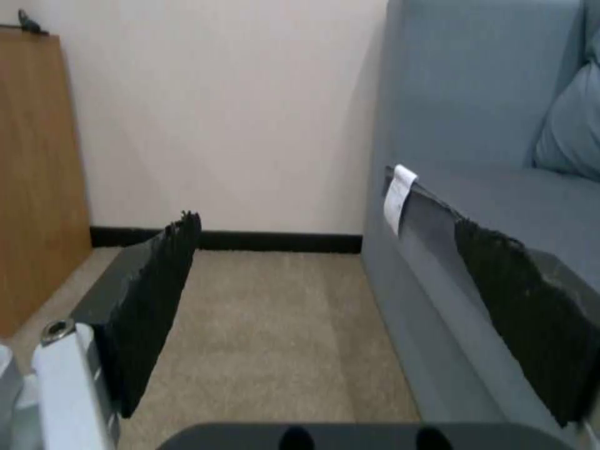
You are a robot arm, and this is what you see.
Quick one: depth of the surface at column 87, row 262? Maybe 85.2 centimeters.
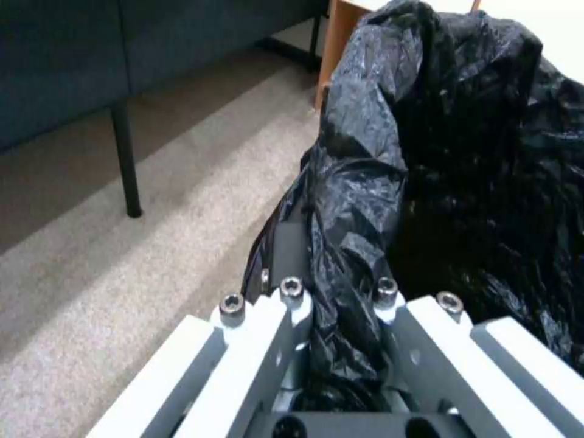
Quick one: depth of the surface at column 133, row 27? Maybe 43.7 centimeters.
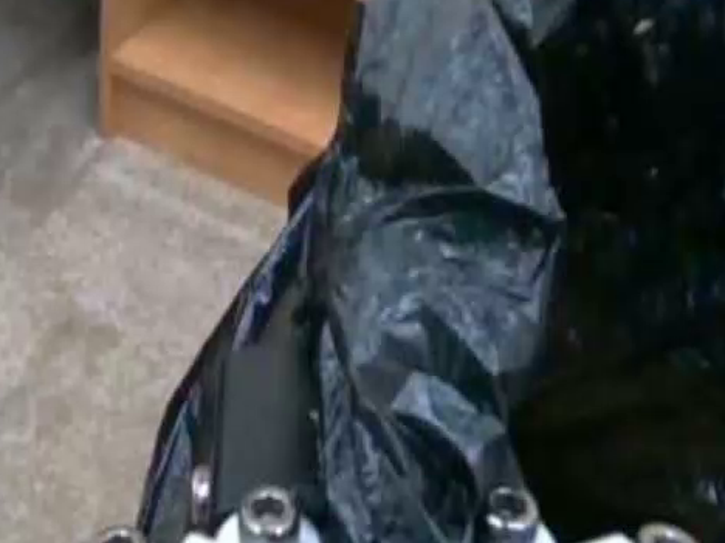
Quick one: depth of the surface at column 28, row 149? Maybe 70.3 centimeters.
